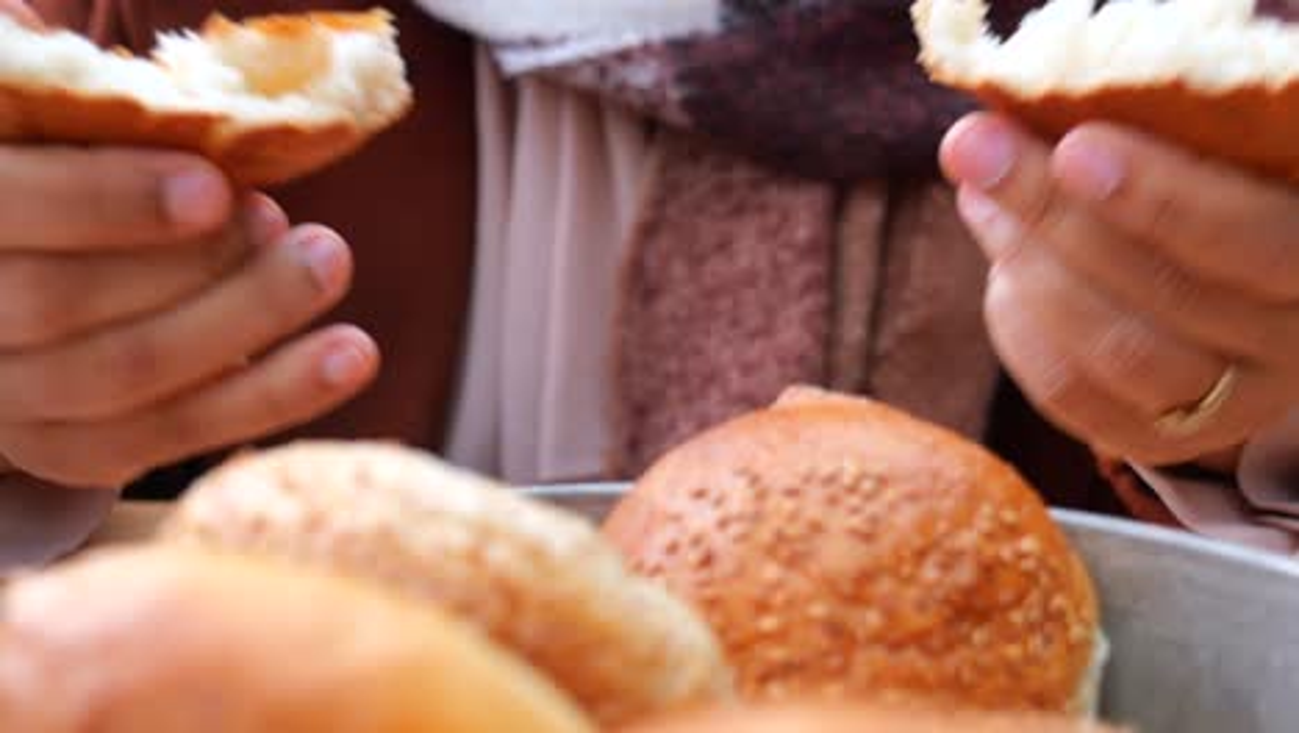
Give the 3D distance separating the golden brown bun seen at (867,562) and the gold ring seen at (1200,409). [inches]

4.5

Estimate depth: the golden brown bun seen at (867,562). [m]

0.383

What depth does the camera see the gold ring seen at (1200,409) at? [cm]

46.4

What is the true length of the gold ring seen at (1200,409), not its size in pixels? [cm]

2.0

